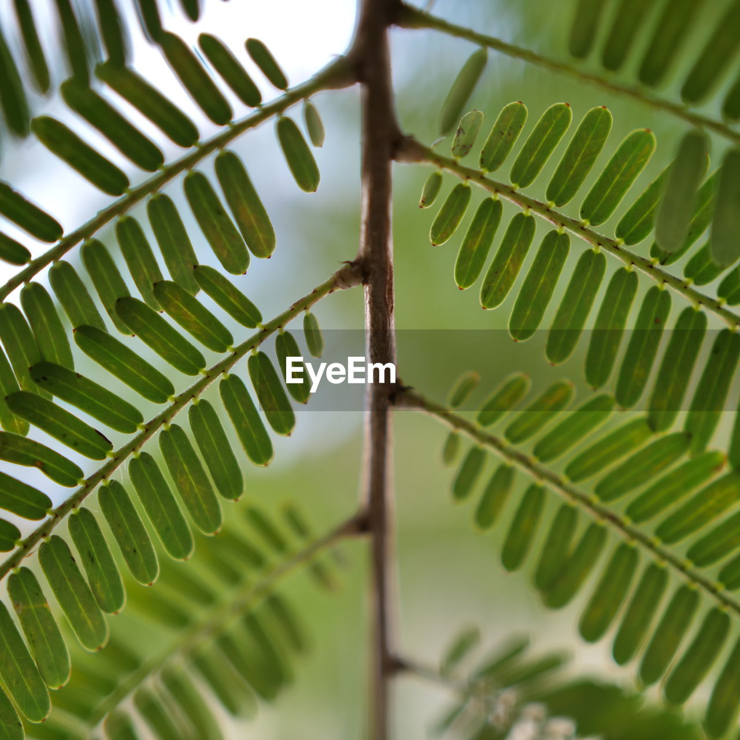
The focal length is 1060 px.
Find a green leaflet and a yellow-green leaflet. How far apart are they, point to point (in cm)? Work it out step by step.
Green leaflet: at (642, 346), depth ≈ 10.8 cm
Yellow-green leaflet: at (39, 626), depth ≈ 10.3 cm
Gap in the image plane ≈ 6.6 cm
Depth gap = 10.8 − 10.3 = 0.5 cm
Straight-line distance = √(gap in the image plane² + depth gap²) = √(6.6² + 0.5²) = 6.6 cm
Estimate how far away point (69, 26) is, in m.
0.095
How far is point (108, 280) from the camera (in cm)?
10.7
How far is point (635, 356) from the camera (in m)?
0.109
